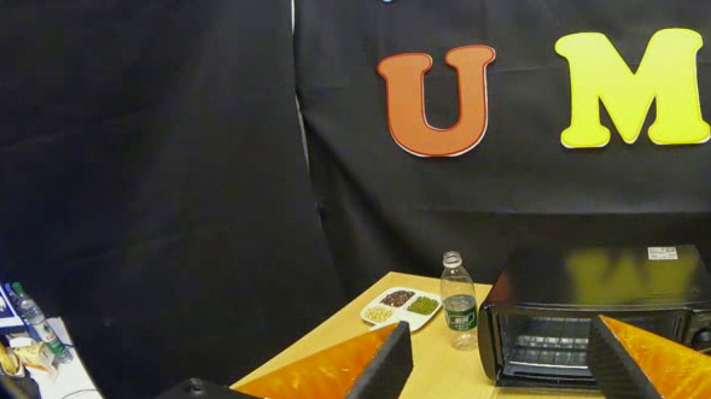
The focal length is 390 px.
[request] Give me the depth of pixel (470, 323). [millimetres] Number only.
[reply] 599
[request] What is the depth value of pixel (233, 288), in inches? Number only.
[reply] 38.5
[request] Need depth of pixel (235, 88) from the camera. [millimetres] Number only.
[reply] 926
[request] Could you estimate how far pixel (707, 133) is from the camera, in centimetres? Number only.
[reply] 52.1
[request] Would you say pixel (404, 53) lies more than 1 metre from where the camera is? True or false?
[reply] False.
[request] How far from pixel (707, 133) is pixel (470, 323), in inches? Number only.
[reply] 25.6
